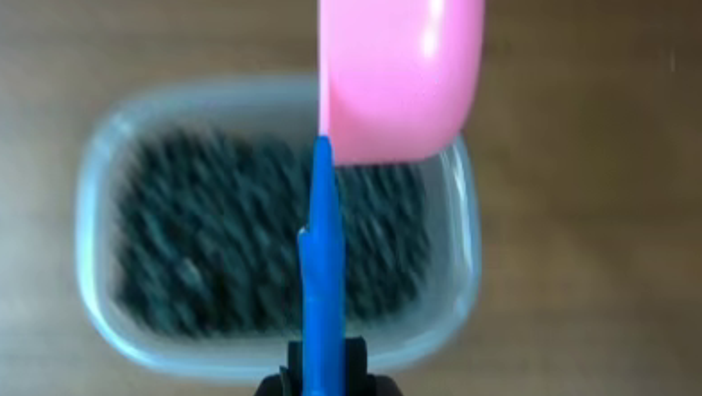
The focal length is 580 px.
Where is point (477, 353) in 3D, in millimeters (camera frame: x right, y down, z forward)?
(64, 80, 299)

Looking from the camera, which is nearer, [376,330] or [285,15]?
[376,330]

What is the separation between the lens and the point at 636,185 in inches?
12.63

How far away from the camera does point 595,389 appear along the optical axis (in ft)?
0.981

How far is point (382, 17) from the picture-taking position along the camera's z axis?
0.382ft

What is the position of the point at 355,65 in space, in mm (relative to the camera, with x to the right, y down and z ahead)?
(1, -27, 118)

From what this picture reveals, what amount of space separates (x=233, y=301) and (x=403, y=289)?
0.078 meters

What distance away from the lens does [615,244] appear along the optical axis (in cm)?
31.4

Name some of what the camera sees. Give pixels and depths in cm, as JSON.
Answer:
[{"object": "scoop", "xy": [391, 17], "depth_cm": 11.6}, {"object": "tub", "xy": [97, 230], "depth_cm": 23.0}]

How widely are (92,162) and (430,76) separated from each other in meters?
0.167

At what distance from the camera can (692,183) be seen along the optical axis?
1.059 feet

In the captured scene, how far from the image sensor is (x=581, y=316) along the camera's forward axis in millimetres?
306

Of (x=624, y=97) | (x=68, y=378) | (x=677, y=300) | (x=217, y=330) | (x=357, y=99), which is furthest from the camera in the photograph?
(x=624, y=97)

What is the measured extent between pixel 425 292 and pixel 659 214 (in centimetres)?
14.7

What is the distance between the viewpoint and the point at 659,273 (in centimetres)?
31.2

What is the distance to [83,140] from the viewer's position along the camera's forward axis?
30.9 centimetres

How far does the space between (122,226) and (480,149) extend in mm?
189

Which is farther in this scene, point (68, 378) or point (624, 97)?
point (624, 97)
